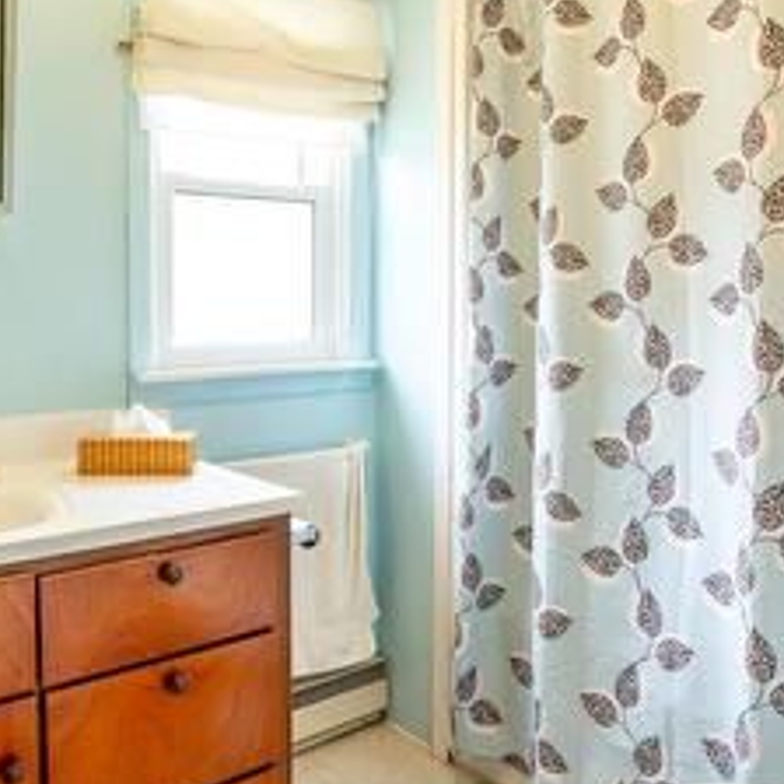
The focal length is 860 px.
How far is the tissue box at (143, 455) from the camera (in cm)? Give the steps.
Edge pixels: (75, 455), (196, 455)
Actual size: about 24.4 cm
Size in pixels = 196 - 75 = 121 px
Distance = focal length * actual size / size in pixels = 860 * 24.4 / 121 = 173.4 cm
